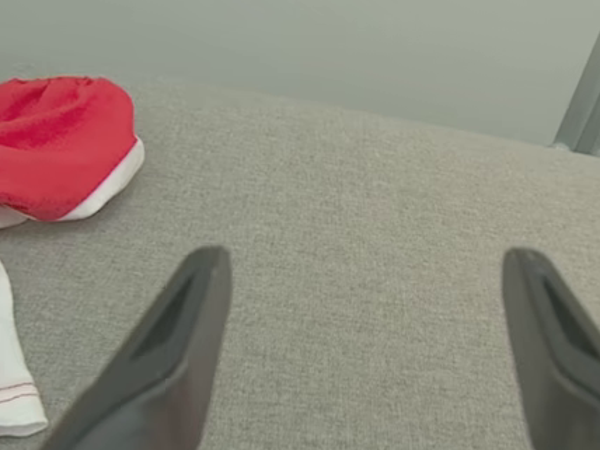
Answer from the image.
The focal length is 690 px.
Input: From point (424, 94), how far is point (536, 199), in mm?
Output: I get 407 mm.
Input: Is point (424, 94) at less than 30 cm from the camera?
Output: no
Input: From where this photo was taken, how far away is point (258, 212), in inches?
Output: Approximately 13.7 in.
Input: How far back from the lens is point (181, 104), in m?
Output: Looks like 0.446 m.
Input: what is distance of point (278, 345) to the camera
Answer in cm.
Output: 27.7 cm or so.
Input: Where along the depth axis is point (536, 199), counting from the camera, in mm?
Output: Somewhere near 411 mm.
